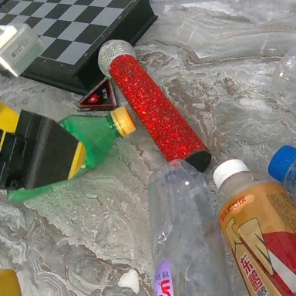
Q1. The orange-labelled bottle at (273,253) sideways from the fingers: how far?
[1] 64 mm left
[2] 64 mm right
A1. 2

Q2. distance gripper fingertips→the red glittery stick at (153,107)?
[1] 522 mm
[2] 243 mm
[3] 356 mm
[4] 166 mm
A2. 2

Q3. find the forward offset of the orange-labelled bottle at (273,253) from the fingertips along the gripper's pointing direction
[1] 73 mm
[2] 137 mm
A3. 1

